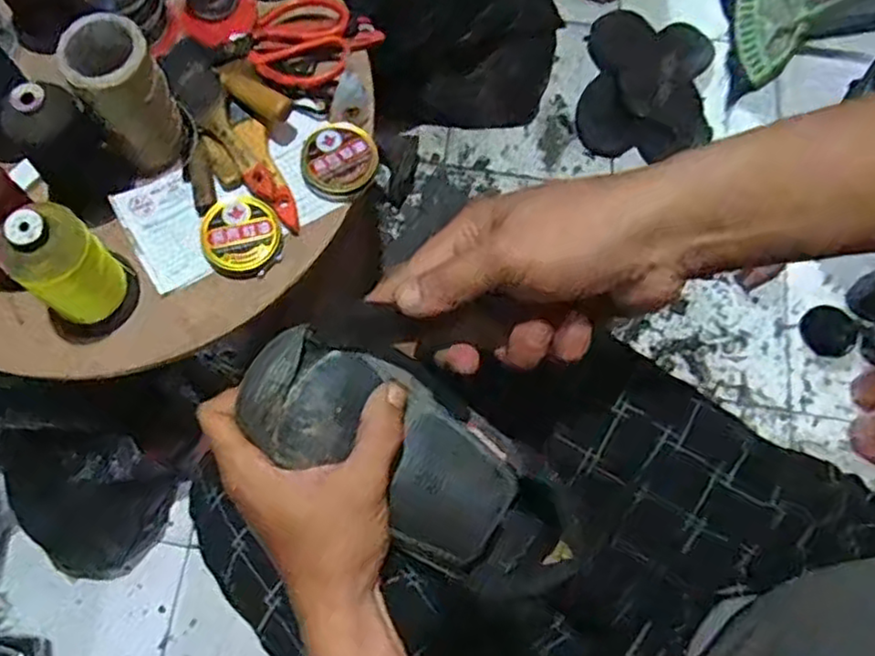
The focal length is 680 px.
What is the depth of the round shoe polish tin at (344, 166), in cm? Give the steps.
Edge pixels: (338, 122), (338, 201)
True span ≈ 7.4 cm
Span in pixels = 201 - 122 = 79 px
Distance from the camera = focal length · true span / span in pixels = 680 · 7.4 / 79 = 63.7 cm
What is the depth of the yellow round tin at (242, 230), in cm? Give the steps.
Edge pixels: (243, 193), (243, 279)
True span ≈ 7.7 cm
Span in pixels = 279 - 193 = 86 px
Distance from the camera = focal length · true span / span in pixels = 680 · 7.7 / 86 = 60.9 cm
